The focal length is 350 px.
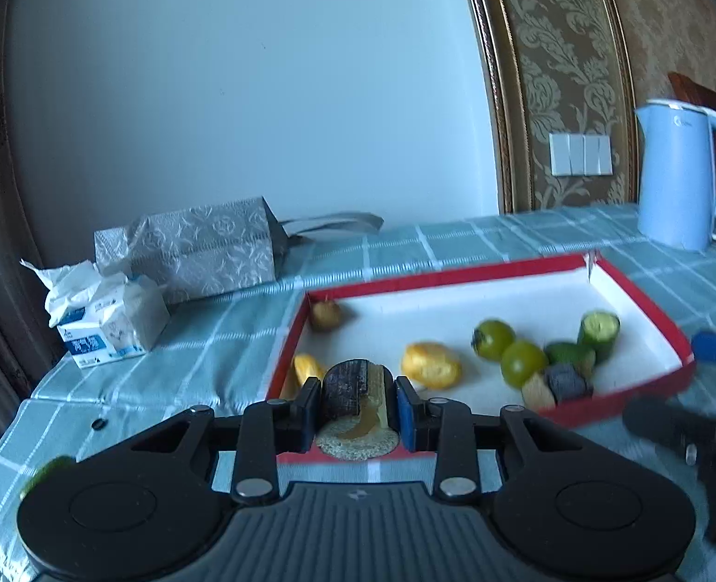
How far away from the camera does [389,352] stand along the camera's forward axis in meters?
0.290

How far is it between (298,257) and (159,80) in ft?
1.828

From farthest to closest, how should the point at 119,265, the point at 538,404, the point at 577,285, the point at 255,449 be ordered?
the point at 119,265 → the point at 577,285 → the point at 538,404 → the point at 255,449

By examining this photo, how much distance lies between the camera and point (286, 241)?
0.554m

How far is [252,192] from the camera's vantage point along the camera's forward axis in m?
0.711

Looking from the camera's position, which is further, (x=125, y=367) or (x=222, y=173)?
(x=222, y=173)

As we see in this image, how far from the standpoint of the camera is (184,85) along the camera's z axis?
597 mm

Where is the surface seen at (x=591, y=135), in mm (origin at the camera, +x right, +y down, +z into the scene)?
(502, -339, 569)

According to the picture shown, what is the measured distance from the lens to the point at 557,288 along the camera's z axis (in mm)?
325

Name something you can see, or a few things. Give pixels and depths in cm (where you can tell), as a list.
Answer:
- grey patterned bag (198, 248): 44.9 cm
- tissue pack (106, 317): 32.5 cm
- light-blue kettle (681, 173)
- green fruit (48, 471)
- red-rimmed white tray (635, 293): 24.3 cm

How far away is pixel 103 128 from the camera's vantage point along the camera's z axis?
2.012 feet

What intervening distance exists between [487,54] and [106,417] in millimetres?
786

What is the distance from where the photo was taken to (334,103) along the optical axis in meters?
0.635

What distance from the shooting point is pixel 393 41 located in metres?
0.575

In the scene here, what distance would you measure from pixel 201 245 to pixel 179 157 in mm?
370

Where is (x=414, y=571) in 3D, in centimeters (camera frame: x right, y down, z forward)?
(0.8, 4.2, 3.9)

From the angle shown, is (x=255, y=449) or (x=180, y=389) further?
(x=180, y=389)

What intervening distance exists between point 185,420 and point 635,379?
28.6 centimetres
